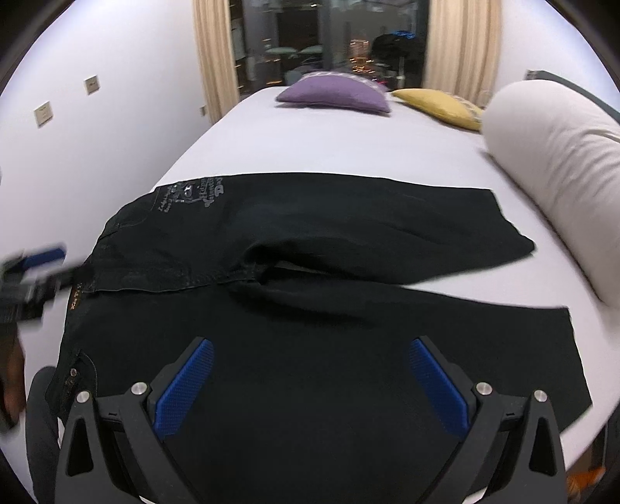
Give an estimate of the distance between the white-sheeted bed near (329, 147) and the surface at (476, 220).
30 cm
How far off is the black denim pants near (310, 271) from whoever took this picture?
23 cm
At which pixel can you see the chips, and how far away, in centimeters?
This photo doesn't show any chips.
